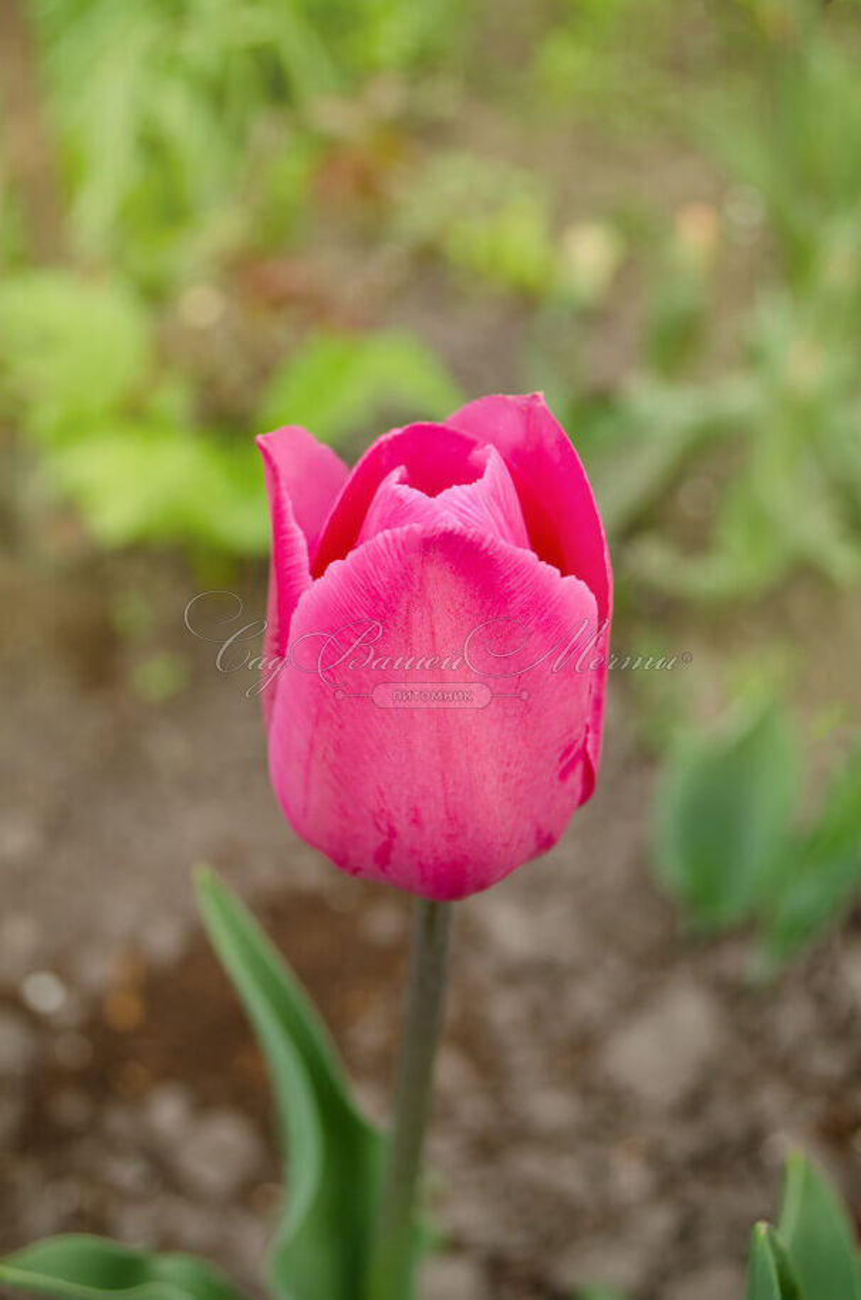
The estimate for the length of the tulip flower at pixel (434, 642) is 63 mm.
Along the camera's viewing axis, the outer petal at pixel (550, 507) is 250 mm out.
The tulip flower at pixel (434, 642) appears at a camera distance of 236 mm.
